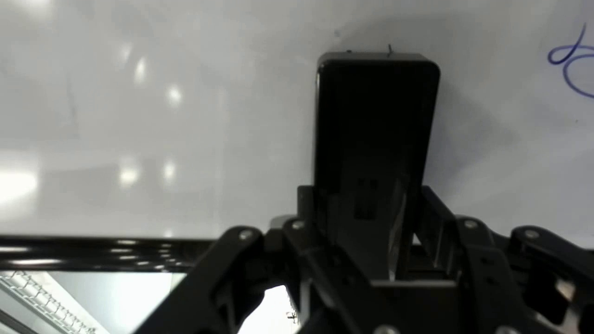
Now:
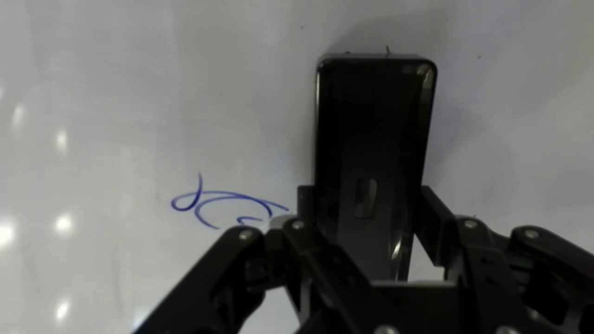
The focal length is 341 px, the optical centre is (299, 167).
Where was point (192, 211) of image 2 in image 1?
[562, 66]
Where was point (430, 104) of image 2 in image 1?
moved
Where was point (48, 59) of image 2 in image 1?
out of view
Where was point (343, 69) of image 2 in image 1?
moved
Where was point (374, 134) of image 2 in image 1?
moved
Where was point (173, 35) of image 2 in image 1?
out of view
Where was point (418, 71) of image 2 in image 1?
moved
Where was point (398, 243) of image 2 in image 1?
moved
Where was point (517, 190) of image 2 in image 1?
out of view
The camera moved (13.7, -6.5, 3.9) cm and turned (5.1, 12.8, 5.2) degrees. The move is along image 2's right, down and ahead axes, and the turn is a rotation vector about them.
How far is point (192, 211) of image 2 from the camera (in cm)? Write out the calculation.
Match in image 1: (562, 66)
Lens distortion: small
Without the rotation = (562, 66) rotated by (-5.1, -12.8, -5.2) degrees = (446, 92)
Disparity in x = 446 − 192 = 254 px
Pixels from centre = 446 − 299 = 147 px
Depth = (focal length × move right − pixels from centre × move ahead) / disparity = (341 × 13.7 − 147 × 3.9) / 254 = (4671.7 − 573.3) / 254 = 4098.4 / 254 = 16.1 cm
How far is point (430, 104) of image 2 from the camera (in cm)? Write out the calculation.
Match in image 1: it moved, so can't triangulate
Depth ≈ 13.6 cm
